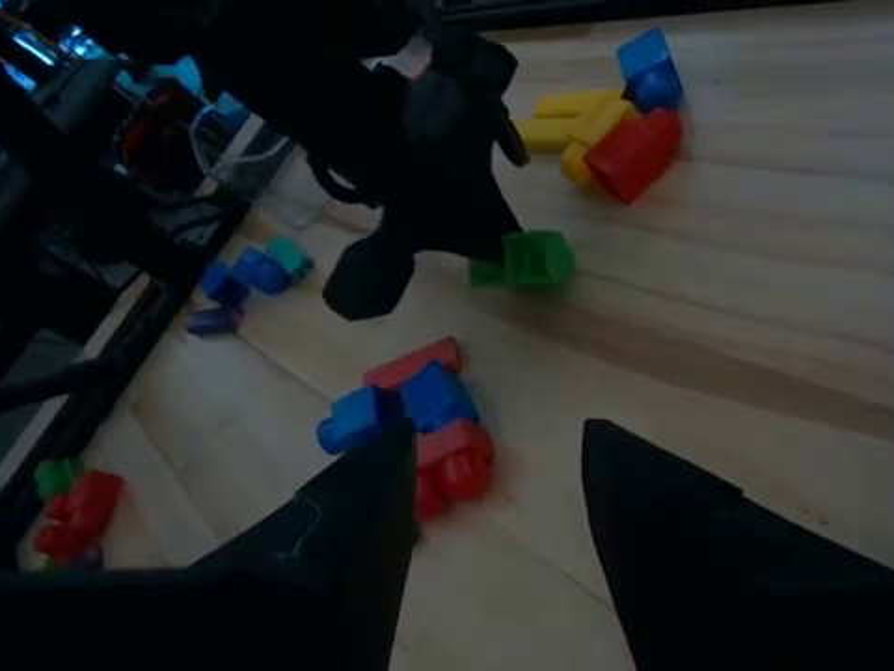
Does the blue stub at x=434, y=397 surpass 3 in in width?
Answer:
nope
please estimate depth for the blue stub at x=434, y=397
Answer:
approximately 37.5 cm
